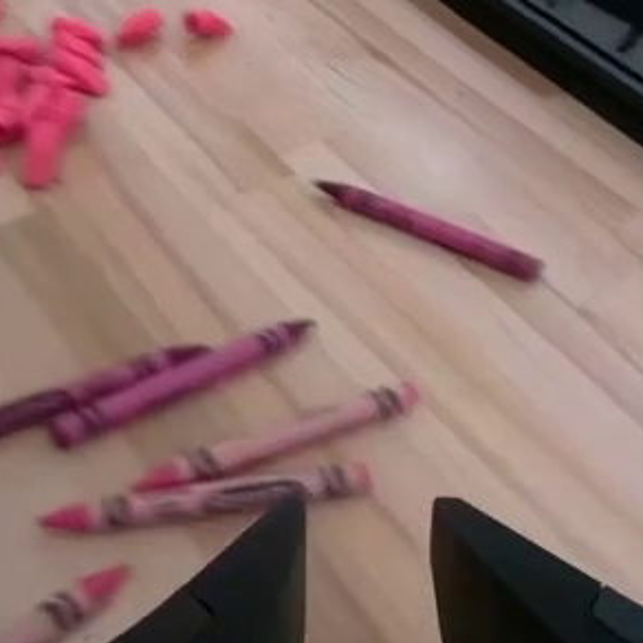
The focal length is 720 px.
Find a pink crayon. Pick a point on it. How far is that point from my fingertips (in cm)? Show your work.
Where the fingertips would meet: at (379, 522), depth ≈ 10.9 cm
Pink crayon: at (232, 360), depth ≈ 22.3 cm
Ahead = object depth - fingertip depth = 22.3 - 10.9 = 11.4 cm
Right of the fingertips ≈ -3.5 cm
Down from the fingertips ≈ -3.1 cm
Distance = √(ahead² + right² + down²) = √(11.4² + (-3.5)² + (-3.1)²) = 12.3 cm
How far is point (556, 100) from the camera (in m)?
0.343
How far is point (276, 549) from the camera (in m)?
0.084
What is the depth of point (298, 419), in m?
0.216
